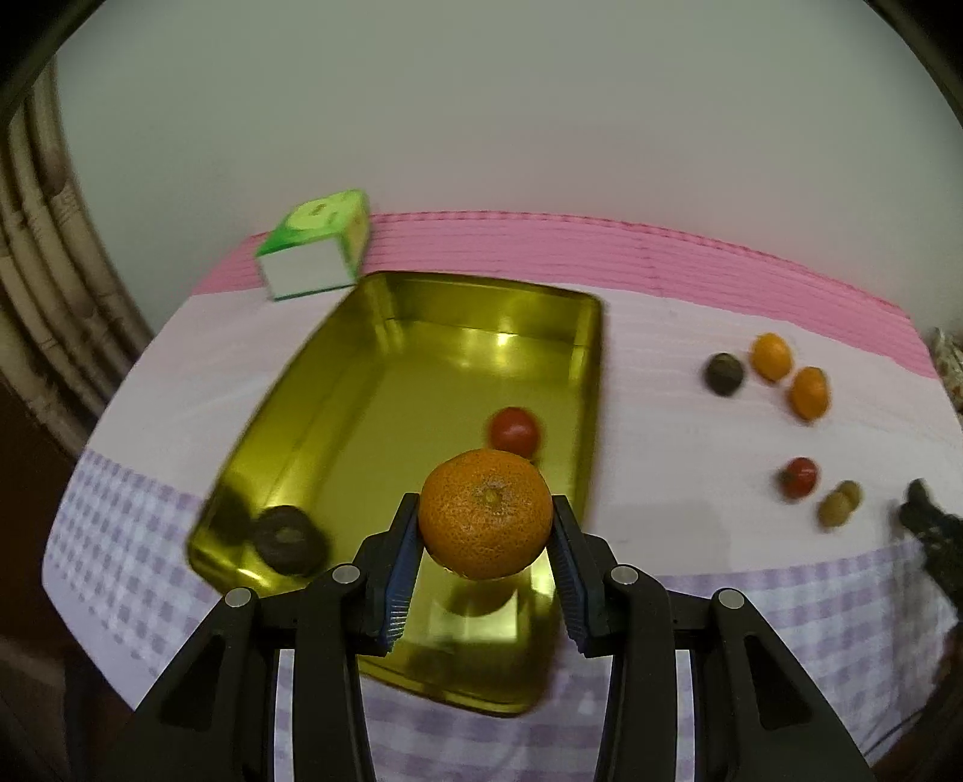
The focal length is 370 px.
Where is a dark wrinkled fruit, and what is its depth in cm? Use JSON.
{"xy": [288, 539], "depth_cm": 15.9}
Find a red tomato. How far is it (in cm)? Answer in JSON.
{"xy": [512, 432], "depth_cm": 19.3}
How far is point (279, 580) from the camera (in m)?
0.17
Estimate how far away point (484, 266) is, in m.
0.34
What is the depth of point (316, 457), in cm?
21.4
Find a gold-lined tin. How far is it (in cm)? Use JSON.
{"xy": [422, 385], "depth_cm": 24.8}
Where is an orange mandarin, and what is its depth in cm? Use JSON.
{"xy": [485, 512], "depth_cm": 9.6}
